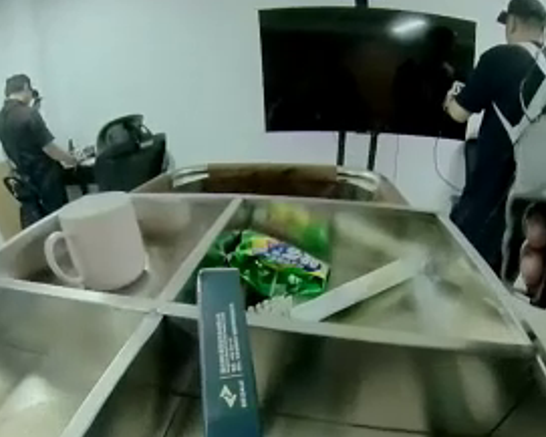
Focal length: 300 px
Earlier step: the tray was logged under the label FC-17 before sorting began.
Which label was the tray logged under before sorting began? The tray was logged under the label FC-17.
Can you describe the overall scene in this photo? A metal tray divided into compartments fills the foreground, holding a pale mug, a shiny green packet, a white brush-like item and a slim dark box. Behind it is a white-walled room with a big dark screen on a stand, an office chair, and people in dark clothing on the left and right.
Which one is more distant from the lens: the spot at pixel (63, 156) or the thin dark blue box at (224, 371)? The spot at pixel (63, 156)
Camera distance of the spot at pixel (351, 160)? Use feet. 8.9 ft
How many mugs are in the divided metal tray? There is one mug in the tray.
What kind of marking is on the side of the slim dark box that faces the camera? White printed text and a logo
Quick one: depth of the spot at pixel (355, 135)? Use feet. 8.7 ft
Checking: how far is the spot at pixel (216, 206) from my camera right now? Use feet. 1.2 ft
